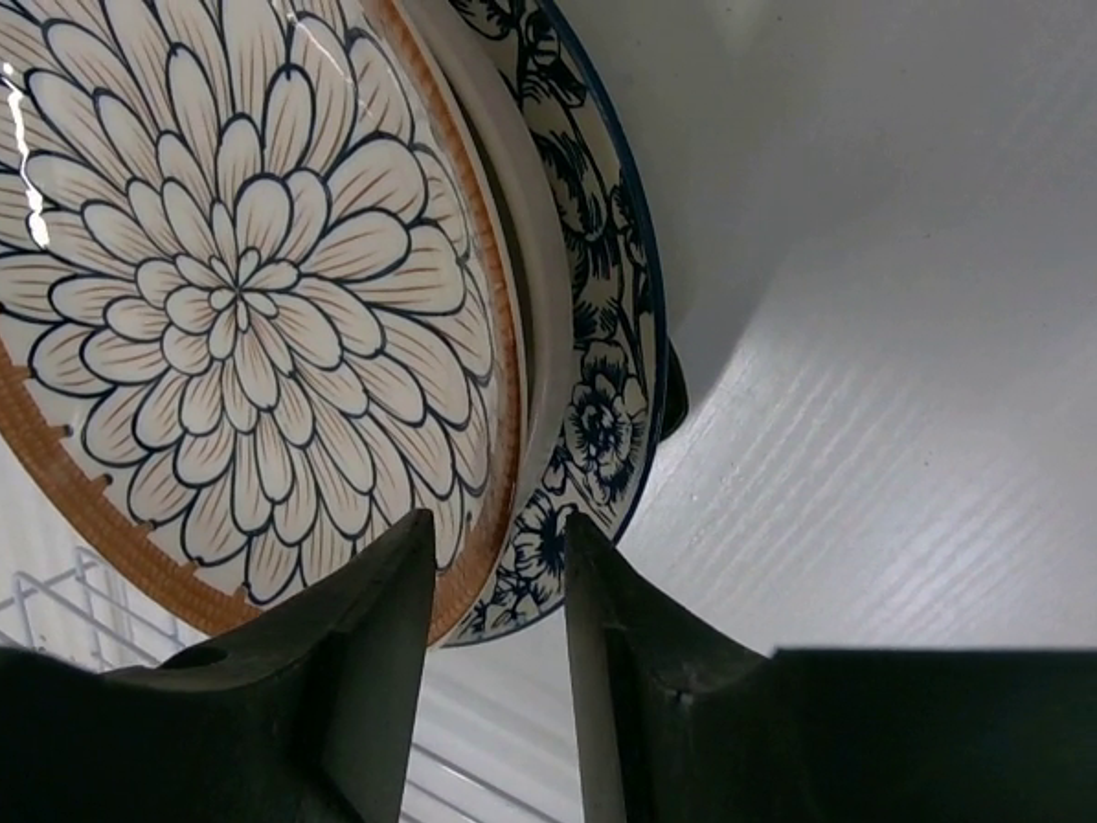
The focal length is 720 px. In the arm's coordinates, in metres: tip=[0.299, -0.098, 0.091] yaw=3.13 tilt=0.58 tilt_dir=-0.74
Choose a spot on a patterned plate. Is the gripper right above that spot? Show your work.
Patterned plate: pixel (601, 463)
Where the gripper would land: (498, 526)
Gap right in the image ≈ 0.010 m
Gap up in the image ≈ 0.000 m
Image right, in the arm's axes = (cos(yaw), sin(yaw)) = (cos(3.13), sin(3.13)) = (-1.000, 0.012)
Image up, in the arm's axes = (-sin(yaw), cos(yaw)) = (-0.012, -1.000)
Move = gap right * image right + gap up * image up = 0.010 * (-1.000, 0.012) + 0.000 * (-0.012, -1.000) = (-0.010, 0.000) m
Target = tip + move = (0.299, -0.098) + (-0.010, 0.000) = (0.289, -0.098) m
Length of the move = sqrt((-0.010)^2 + 0.000^2) = 0.010 m
Lined up (within 0.02 m)? 0.010 < 0.02, so yes
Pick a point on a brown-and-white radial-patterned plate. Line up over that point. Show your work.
Brown-and-white radial-patterned plate: pixel (217, 280)
Where the gripper would land: (498, 526)
Gap right in the image ≈ -0.103 m
Gap up in the image ≈ 0.031 m
Image right, in the arm's axes = (cos(yaw), sin(yaw)) = (cos(3.13), sin(3.13)) = (-1.000, 0.012)
Image up, in the arm's axes = (-sin(yaw), cos(yaw)) = (-0.012, -1.000)
Move = gap right * image right + gap up * image up = -0.103 * (-1.000, 0.012) + 0.031 * (-0.012, -1.000) = (0.103, -0.032) m
Target = tip + move = (0.299, -0.098) + (0.103, -0.032) = (0.402, -0.130) m
Length of the move = sqrt(0.103^2 + (-0.032)^2) = 0.108 m
Lined up to begin with (within 0.02 m)? 0.108 >= 0.02, so no
